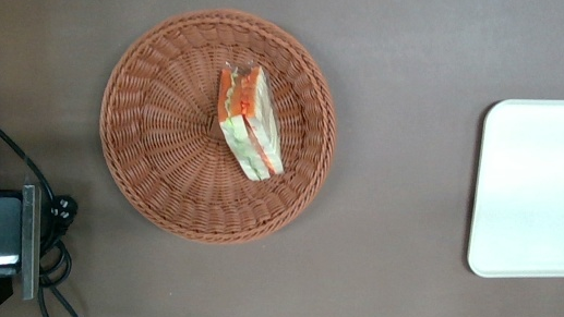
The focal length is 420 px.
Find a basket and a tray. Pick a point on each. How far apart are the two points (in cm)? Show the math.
Basket: pixel (148, 177), depth: about 55.9 cm
Tray: pixel (551, 231), depth: about 62.8 cm
Offset in the image plane: about 58.4 cm
Depth offset = 62.8 - 55.9 = 6.9 cm
Distance = sqrt(offset in the image plane^2 + depth offset^2) = sqrt(58.4^2 + 6.9^2) = 58.8 cm
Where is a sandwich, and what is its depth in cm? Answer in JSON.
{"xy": [248, 121], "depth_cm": 45.5}
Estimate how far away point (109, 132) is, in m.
0.52
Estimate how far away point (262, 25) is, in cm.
50.3
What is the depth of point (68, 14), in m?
0.54
